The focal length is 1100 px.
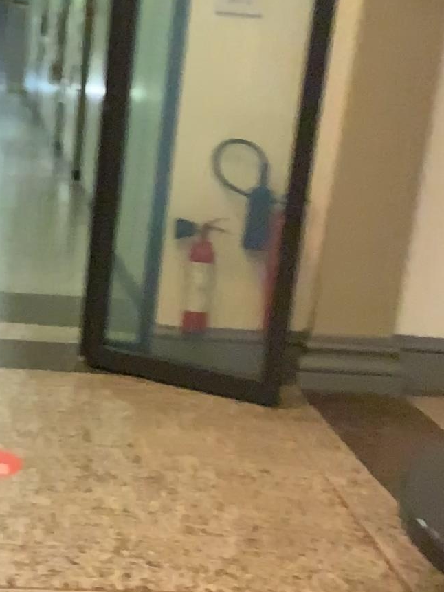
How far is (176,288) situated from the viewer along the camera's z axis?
4.98 meters

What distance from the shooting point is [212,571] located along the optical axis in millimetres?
3106

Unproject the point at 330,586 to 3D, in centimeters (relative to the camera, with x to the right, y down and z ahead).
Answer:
(31, 82, 310)

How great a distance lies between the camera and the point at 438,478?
9.21ft

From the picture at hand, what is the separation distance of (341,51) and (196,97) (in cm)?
64

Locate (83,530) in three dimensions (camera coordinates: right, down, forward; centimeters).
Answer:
(-41, 70, 326)

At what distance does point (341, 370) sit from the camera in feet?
16.4

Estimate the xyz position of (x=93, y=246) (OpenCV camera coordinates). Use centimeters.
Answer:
(-57, -22, 490)

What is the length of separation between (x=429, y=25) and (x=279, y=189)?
940 millimetres

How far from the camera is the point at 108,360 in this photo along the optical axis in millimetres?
4919

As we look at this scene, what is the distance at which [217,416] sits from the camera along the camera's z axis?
14.6 feet

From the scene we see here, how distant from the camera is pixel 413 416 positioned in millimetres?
4574

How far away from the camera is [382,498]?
3.78 meters

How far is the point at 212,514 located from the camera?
349 centimetres
